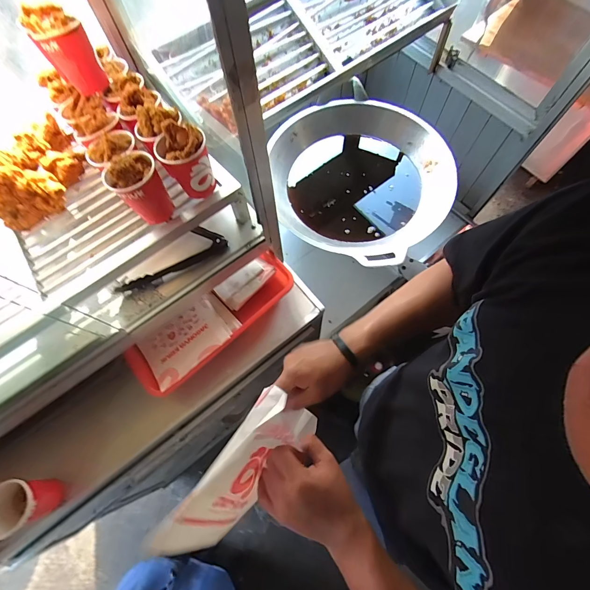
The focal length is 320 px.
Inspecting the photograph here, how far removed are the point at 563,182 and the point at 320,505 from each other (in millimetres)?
2101

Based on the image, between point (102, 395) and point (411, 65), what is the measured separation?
1197 millimetres

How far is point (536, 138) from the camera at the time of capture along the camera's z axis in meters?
0.87

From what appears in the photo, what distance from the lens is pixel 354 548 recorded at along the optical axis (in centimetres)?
37.7

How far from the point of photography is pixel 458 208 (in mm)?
1153

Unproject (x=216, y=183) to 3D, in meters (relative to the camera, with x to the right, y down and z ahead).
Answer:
(-0.138, -0.197, 0.560)

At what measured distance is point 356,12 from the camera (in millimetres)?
794

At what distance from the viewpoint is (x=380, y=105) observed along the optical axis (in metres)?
1.01

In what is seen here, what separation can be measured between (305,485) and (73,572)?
148.0 centimetres

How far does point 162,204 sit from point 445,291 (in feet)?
1.49

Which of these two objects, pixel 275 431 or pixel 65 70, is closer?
pixel 275 431

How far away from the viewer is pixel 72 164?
57.5cm

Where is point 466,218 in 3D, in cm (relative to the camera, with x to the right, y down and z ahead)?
(62.2, -27.7, 115.7)

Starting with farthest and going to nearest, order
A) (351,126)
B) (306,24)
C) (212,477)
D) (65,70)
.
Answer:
(351,126) → (306,24) → (65,70) → (212,477)

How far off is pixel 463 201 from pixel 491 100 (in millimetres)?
349

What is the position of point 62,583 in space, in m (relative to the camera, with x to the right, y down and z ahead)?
(-0.888, 1.100, 1.217)

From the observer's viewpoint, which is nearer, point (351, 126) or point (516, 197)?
point (351, 126)

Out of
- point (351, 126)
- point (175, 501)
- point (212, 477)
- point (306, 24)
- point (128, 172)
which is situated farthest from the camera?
point (175, 501)

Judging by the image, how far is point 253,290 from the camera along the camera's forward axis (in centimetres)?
67.0

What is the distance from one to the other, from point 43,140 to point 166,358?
47.8 cm

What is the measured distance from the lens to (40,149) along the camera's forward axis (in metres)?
0.59

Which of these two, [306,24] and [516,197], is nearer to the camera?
[306,24]

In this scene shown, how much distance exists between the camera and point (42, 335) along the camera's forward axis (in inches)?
21.61
